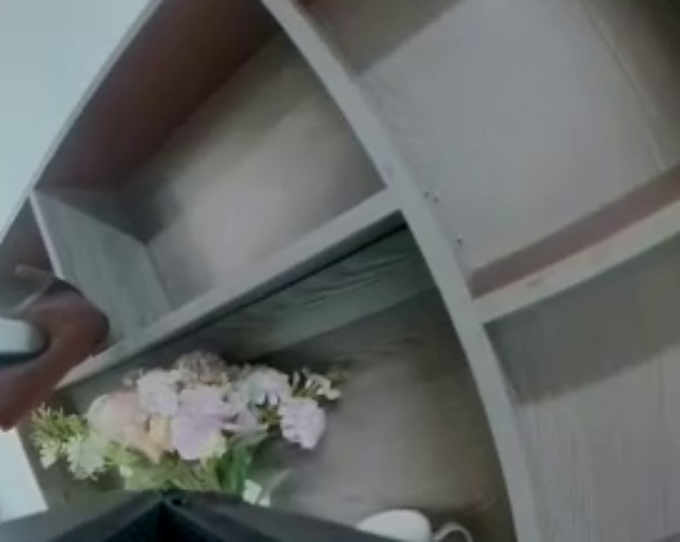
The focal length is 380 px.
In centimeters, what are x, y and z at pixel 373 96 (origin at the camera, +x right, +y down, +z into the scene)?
(3.5, -14.4, 32.4)

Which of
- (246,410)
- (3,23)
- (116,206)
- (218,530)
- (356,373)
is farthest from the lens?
(3,23)

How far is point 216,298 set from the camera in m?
0.242

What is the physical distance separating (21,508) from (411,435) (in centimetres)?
131.2

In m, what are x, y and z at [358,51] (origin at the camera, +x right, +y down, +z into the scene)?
(0.027, -0.187, 0.322)

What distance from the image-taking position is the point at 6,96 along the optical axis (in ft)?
1.813

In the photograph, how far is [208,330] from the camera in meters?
0.382

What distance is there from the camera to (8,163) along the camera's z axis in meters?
0.573

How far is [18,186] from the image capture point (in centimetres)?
56.8

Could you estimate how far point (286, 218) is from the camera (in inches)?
14.32

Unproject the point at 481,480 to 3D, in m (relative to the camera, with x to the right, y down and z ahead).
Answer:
(0.137, 0.177, 0.330)

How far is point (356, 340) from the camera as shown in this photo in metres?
0.352

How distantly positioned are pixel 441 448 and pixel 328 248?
22.9cm

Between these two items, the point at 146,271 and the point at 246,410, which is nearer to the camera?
the point at 246,410

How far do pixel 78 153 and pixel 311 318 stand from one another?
292mm

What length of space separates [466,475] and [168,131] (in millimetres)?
455

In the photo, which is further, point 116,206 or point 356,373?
point 116,206

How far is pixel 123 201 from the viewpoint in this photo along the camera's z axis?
42.4cm

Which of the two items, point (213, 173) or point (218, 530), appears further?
point (213, 173)

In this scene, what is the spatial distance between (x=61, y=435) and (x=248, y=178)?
32.2cm

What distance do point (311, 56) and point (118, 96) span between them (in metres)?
0.200

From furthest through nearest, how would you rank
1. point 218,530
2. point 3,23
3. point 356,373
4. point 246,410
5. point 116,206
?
point 3,23 → point 116,206 → point 356,373 → point 246,410 → point 218,530

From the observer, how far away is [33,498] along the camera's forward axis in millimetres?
735
